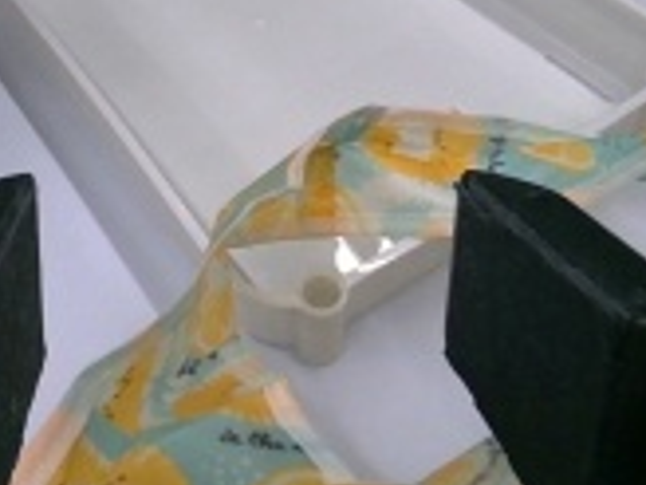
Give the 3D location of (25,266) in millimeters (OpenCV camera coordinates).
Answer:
(-32, 3, 89)

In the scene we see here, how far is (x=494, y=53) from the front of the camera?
0.40m

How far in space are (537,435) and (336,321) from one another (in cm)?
19.8

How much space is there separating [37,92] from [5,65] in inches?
1.06

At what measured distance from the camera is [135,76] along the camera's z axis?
0.39 m

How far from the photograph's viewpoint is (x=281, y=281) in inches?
12.63

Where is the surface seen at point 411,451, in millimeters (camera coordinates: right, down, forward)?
(27, 67, 292)

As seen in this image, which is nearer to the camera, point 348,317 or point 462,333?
point 462,333

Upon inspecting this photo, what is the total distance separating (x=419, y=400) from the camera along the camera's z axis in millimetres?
303

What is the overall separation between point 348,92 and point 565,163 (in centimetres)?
11.8

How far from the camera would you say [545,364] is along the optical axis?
8.6 centimetres

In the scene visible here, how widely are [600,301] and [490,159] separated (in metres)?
0.23

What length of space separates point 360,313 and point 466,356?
0.21 meters

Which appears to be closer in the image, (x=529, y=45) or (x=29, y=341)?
(x=29, y=341)

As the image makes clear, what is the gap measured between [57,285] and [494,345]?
0.840 ft

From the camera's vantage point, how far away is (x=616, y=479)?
80 mm

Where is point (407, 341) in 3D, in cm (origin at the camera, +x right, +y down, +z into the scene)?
(2.8, 3.4, 31.5)

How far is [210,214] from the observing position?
34.2 cm

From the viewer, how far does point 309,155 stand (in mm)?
259

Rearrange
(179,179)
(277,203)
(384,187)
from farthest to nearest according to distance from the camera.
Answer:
(179,179)
(384,187)
(277,203)

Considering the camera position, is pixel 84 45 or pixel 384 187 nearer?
pixel 384 187

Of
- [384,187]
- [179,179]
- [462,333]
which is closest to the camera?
[462,333]

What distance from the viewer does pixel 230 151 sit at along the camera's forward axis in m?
0.36
